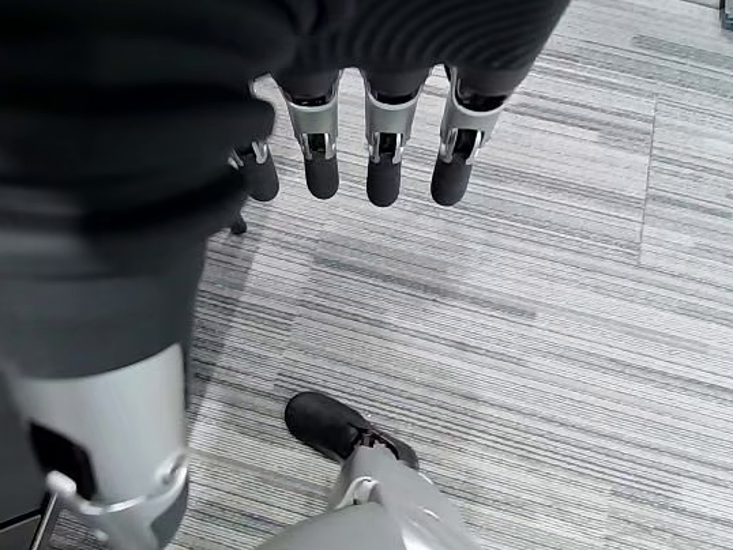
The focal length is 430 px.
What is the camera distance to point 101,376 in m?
0.059

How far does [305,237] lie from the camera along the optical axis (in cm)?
61.6

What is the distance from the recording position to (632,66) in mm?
708

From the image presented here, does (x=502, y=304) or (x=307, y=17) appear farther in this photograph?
(x=502, y=304)

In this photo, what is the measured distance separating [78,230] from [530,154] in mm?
690

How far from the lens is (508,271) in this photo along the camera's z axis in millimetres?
602

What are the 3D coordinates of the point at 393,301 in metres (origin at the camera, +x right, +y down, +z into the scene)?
(0.036, 0.037, 0.587)

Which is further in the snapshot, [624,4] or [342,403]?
[624,4]

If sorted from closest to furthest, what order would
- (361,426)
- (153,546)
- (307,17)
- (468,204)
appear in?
1. (307,17)
2. (153,546)
3. (361,426)
4. (468,204)

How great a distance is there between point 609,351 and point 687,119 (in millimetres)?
391

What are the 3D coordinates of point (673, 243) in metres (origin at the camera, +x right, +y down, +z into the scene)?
(0.430, -0.044, 0.623)

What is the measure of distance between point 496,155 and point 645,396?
0.384m

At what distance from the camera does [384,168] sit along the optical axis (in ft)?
0.608

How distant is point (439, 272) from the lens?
0.599 metres

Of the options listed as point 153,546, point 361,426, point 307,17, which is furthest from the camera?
point 361,426

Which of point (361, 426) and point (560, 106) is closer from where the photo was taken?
point (361, 426)

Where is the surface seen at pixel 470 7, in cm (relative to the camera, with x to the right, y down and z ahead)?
(1.6, -4.2, 7.1)

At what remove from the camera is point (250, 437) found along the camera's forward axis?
1.750 ft

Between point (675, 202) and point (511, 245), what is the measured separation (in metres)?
0.250

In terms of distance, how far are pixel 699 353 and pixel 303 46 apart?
691 mm

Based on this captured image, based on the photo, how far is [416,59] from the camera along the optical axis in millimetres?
81

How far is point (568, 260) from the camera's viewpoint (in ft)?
1.998

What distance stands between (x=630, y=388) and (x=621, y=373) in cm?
2.1
